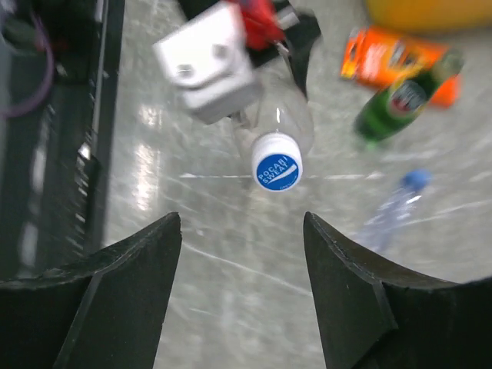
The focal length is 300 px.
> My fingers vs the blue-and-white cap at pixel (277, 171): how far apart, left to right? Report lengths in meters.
0.019 meters right
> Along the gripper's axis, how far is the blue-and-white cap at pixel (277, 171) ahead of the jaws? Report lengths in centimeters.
3.3 centimeters
